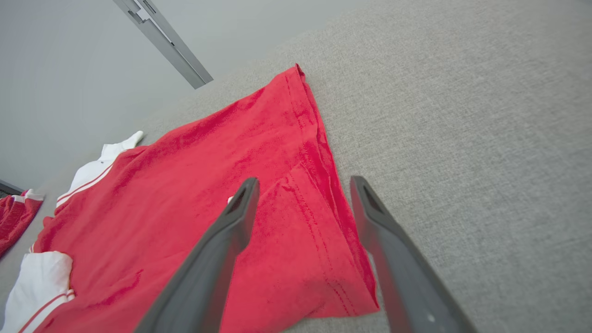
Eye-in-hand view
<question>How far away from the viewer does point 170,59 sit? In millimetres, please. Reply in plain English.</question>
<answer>Point 170,59 lies at roughly 665 millimetres from the camera.</answer>
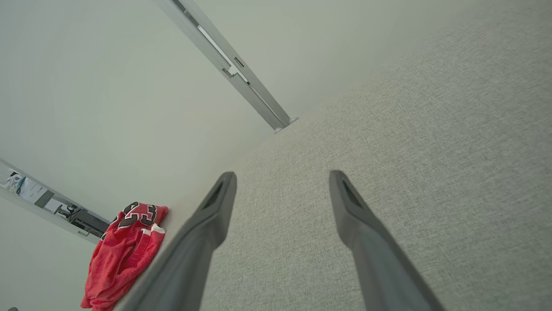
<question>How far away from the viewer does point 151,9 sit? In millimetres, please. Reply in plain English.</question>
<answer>Point 151,9 lies at roughly 619 millimetres from the camera.</answer>
